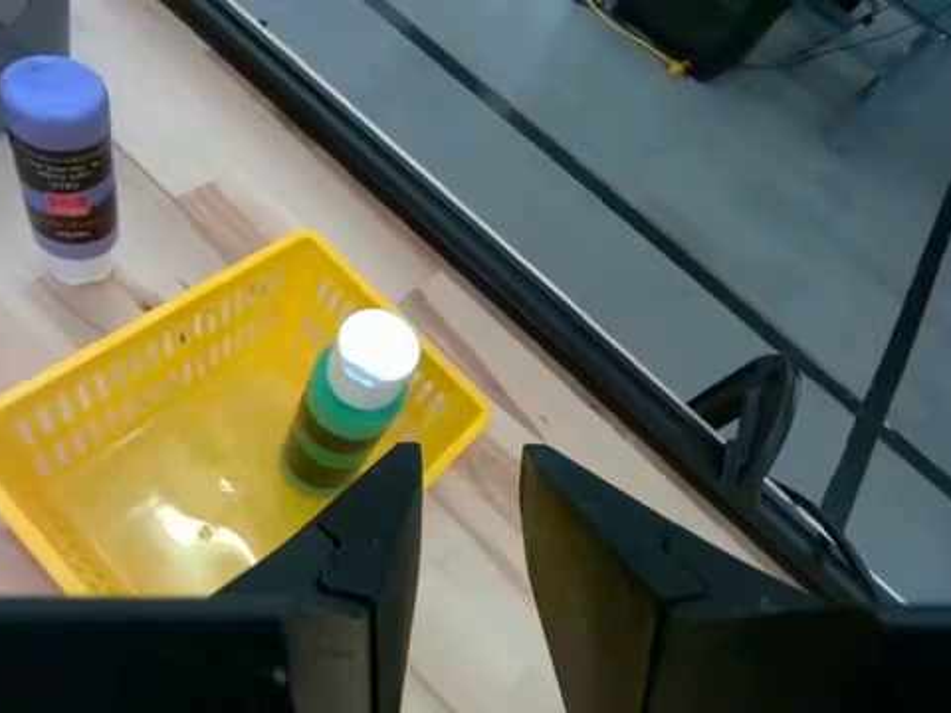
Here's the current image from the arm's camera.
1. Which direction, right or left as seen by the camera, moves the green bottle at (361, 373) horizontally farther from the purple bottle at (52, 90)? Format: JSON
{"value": "right"}
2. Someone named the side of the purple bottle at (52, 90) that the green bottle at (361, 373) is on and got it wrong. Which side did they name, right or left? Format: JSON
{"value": "left"}
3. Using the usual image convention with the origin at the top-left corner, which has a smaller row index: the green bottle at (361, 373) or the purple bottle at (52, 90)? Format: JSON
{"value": "the purple bottle"}
